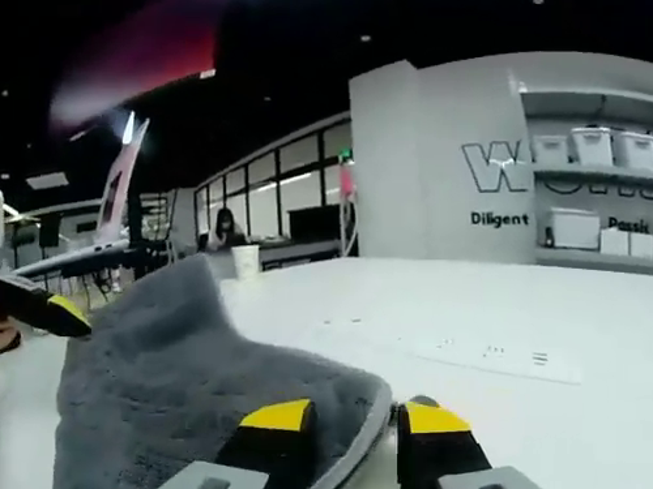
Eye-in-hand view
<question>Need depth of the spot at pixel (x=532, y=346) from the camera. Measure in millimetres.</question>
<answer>188 mm</answer>
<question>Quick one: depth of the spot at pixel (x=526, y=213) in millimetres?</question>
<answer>1882 mm</answer>
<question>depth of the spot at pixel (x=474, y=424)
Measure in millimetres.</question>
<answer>113 mm</answer>
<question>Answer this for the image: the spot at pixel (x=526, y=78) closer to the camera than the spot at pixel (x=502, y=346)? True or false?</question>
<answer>False</answer>
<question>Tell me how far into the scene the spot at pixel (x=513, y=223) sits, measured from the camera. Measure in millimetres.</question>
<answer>1972 mm</answer>
